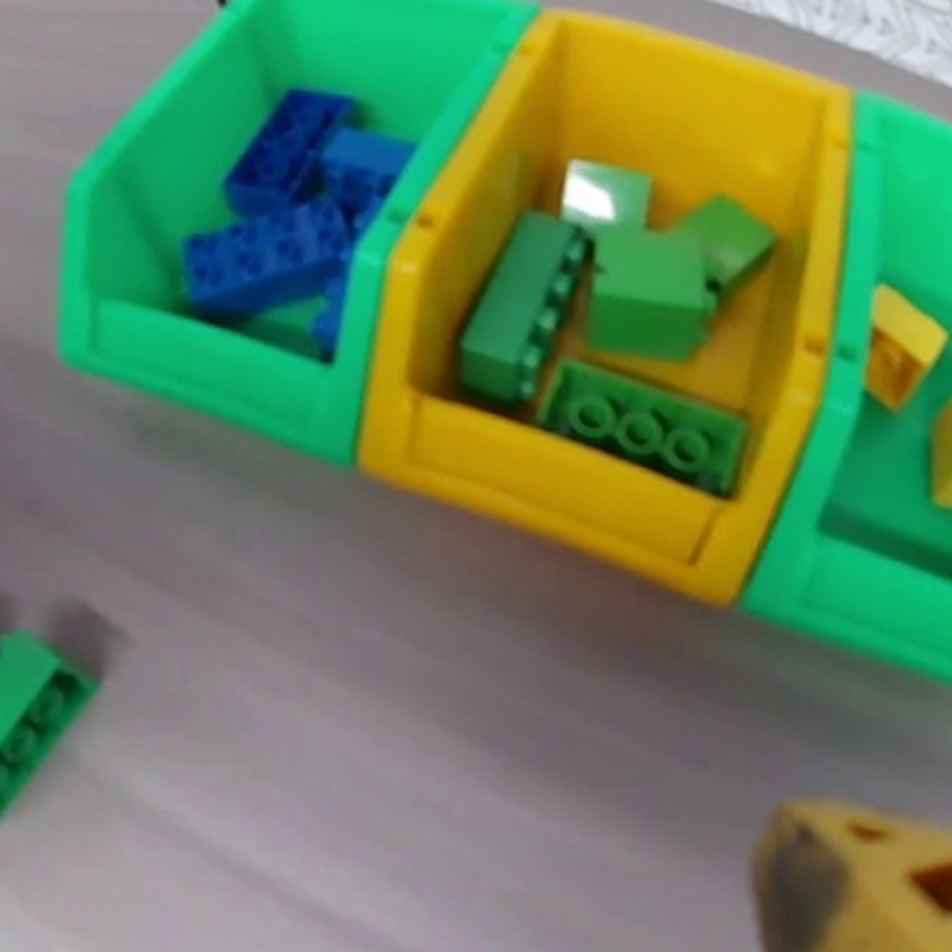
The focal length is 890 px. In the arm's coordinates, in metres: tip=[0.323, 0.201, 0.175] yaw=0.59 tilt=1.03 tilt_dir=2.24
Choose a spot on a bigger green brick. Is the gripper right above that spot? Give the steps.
Bigger green brick: at (506, 337)
Spot straight below the gripper: (463, 894)
Gap right in the image ≈ 0.023 m
Gap up in the image ≈ 0.164 m
Image right, in the arm's axes = (cos(yaw), sin(yaw)) = (cos(0.59), sin(0.59)) = (0.831, 0.556)
Image up, in the arm's axes = (-sin(yaw), cos(yaw)) = (-0.556, 0.831)
Move = gap right × image right + gap up × image up = 0.023 × (0.831, 0.556) + 0.164 × (-0.556, 0.831) = (-0.072, 0.149) m
Target = tip + move = (0.323, 0.201) + (-0.072, 0.149) = (0.251, 0.350) m
Distance to move = √((-0.072)² + 0.149²) = 0.165 m
Lined up (within 0.02 m)? 0.165 ≥ 0.02, so no
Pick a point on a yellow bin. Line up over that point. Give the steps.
Yellow bin: at (694, 115)
Spot straight below the gripper: (463, 894)
Gap right in the image ≈ 0.105 m
Gap up in the image ≈ 0.250 m
Image right, in the arm's axes = (cos(yaw), sin(yaw)) = (cos(0.59), sin(0.59)) = (0.831, 0.556)
Image up, in the arm's axes = (-sin(yaw), cos(yaw)) = (-0.556, 0.831)
Move = gap right × image right + gap up × image up = 0.105 × (0.831, 0.556) + 0.250 × (-0.556, 0.831) = (-0.052, 0.266) m
Target = tip + move = (0.323, 0.201) + (-0.052, 0.266) = (0.271, 0.467) m
Distance to move = √((-0.052)² + 0.266²) = 0.271 m
Already lined up (within 0.02 m)? 0.271 ≥ 0.02, so no
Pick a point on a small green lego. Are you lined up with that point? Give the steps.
Small green lego: at (648, 312)
Spot straight below the gripper: (463, 894)
Gap right in the image ≈ 0.072 m
Gap up in the image ≈ 0.176 m
Image right, in the arm's axes = (cos(yaw), sin(yaw)) = (cos(0.59), sin(0.59)) = (0.831, 0.556)
Image up, in the arm's axes = (-sin(yaw), cos(yaw)) = (-0.556, 0.831)
Move = gap right × image right + gap up × image up = 0.072 × (0.831, 0.556) + 0.176 × (-0.556, 0.831) = (-0.038, 0.186) m
Target = tip + move = (0.323, 0.201) + (-0.038, 0.186) = (0.285, 0.387) m
Distance to move = √((-0.038)² + 0.186²) = 0.190 m
Lined up (within 0.02 m)? 0.190 ≥ 0.02, so no
